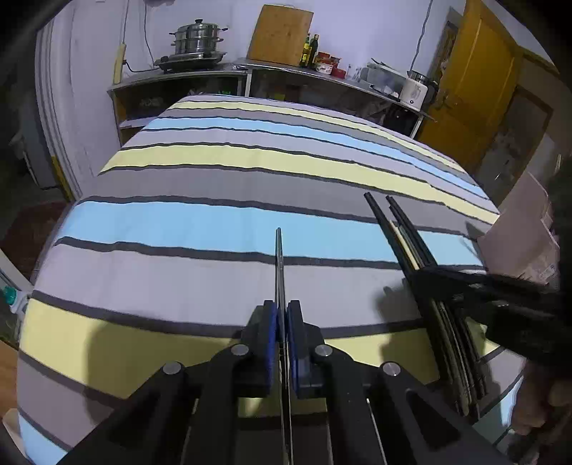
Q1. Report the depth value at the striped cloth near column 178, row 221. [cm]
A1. 15.4 cm from the camera.

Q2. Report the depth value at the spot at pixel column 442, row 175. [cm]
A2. 33.8 cm from the camera.

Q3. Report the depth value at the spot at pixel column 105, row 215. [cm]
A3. 14.2 cm from the camera.

